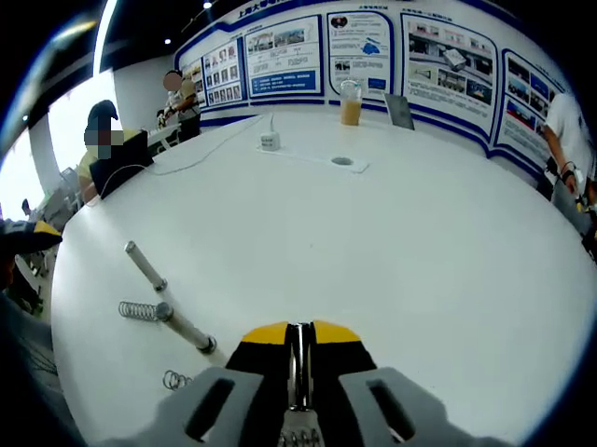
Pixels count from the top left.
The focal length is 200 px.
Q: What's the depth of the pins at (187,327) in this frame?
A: Roughly 9.0 cm.
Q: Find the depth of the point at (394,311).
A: Roughly 13.3 cm.
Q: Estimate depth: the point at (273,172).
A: Roughly 32.1 cm.
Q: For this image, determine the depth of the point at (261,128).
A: Roughly 63.2 cm.
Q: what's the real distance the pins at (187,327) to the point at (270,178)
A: Roughly 25.9 cm.
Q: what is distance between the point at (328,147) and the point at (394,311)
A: Roughly 38.2 cm.
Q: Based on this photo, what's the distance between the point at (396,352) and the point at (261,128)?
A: Roughly 72.8 cm.
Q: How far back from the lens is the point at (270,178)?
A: Roughly 30.6 cm.
